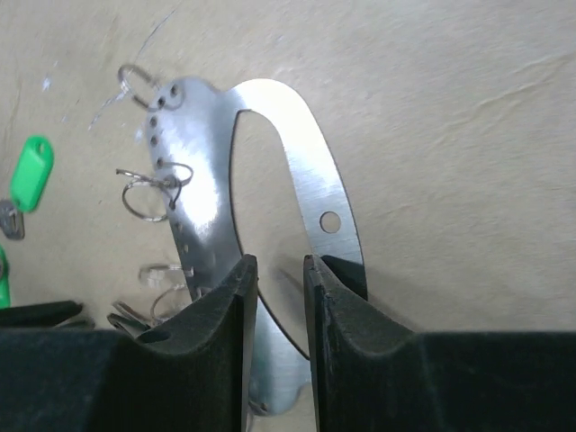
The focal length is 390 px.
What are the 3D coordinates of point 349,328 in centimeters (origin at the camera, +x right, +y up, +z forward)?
(1.2, -2.3, 7.9)

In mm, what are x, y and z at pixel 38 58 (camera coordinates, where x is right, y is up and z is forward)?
(-133, 84, 207)

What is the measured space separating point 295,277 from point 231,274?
1.72 inches

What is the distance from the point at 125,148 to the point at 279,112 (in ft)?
0.275

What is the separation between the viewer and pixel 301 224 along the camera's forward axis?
0.501 feet

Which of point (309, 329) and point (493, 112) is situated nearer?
point (493, 112)

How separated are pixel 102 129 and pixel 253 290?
0.122 metres

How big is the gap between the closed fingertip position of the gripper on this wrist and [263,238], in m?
0.016

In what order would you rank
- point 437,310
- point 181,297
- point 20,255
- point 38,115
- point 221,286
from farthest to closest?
point 20,255
point 38,115
point 181,297
point 437,310
point 221,286

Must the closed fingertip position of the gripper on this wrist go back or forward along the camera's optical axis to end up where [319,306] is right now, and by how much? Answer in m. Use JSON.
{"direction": "back", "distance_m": 0.043}

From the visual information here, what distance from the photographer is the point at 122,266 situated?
20.0 centimetres

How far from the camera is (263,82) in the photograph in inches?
5.98

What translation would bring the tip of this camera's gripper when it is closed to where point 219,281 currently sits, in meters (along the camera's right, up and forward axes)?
(-0.028, -0.011, 0.025)

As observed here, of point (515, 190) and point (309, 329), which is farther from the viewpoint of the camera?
point (309, 329)

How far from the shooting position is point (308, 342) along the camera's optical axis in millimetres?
152

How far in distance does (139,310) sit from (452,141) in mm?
165

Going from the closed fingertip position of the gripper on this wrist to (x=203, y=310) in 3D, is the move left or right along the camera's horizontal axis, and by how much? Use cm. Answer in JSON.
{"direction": "left", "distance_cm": 1.7}

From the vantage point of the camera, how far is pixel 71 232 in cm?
21.4

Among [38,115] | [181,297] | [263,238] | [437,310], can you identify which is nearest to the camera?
[437,310]

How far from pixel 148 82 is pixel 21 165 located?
0.340 feet

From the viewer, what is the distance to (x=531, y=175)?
0.118 metres

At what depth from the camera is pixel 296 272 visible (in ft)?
0.514

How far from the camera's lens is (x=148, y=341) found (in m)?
0.069

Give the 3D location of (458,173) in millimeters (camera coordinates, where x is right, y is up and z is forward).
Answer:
(55, 14, 127)

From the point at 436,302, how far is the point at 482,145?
0.054 m

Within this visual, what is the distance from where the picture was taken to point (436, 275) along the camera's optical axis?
133mm
